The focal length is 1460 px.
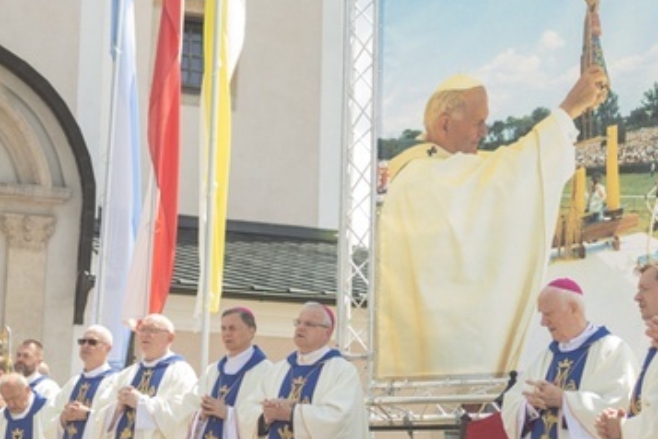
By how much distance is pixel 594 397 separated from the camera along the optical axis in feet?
24.1

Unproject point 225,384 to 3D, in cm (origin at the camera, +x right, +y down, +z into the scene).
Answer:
(-65, 104, 922)

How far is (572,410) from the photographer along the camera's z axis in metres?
7.39

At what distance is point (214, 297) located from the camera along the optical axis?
10383 millimetres

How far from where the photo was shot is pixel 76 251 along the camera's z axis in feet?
58.5

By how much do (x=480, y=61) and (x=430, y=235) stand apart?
139cm

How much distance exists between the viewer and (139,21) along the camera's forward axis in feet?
67.2

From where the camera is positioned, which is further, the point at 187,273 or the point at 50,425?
the point at 187,273

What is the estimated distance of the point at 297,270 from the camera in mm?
19734

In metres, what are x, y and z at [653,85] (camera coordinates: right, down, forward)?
(2.19, -0.90, 9.83)

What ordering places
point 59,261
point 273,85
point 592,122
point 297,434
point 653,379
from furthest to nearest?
point 273,85, point 59,261, point 592,122, point 297,434, point 653,379

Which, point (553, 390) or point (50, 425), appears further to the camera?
point (50, 425)

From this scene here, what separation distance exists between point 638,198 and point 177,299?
9.51 metres

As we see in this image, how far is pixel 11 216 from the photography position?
57.8 ft

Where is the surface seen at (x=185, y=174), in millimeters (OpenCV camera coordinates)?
(-2001, -627, 20476)

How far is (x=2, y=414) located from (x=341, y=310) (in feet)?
9.12

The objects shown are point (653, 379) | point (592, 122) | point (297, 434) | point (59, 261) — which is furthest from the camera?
point (59, 261)

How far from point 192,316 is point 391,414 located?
25.2 ft

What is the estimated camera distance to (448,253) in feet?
36.4

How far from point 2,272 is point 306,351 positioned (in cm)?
950

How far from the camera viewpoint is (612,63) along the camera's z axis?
10217mm

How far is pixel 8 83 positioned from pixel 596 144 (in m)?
9.66

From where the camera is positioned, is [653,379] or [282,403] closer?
[653,379]
